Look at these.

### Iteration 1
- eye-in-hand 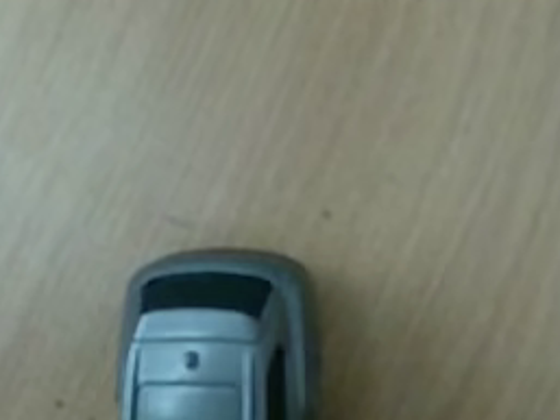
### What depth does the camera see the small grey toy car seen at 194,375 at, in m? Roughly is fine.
0.10

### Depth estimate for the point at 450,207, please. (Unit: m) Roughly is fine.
0.11

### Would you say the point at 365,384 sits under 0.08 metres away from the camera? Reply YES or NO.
NO


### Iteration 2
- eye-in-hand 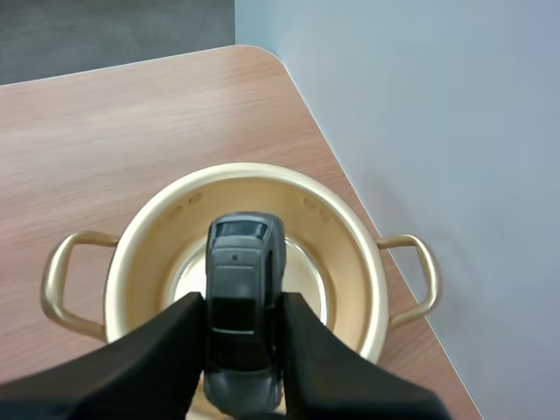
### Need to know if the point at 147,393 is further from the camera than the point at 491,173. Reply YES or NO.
NO

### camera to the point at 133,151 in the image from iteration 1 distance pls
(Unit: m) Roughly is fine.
0.12

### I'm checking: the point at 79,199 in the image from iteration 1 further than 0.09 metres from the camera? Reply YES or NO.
YES

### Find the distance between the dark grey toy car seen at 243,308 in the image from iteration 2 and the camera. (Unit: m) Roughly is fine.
0.10

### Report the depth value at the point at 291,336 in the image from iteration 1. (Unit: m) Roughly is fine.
0.11

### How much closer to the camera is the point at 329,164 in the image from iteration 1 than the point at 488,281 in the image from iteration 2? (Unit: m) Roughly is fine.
0.08

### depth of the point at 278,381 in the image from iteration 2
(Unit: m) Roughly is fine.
0.11

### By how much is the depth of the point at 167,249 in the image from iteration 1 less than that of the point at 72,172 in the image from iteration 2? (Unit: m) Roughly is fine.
0.17

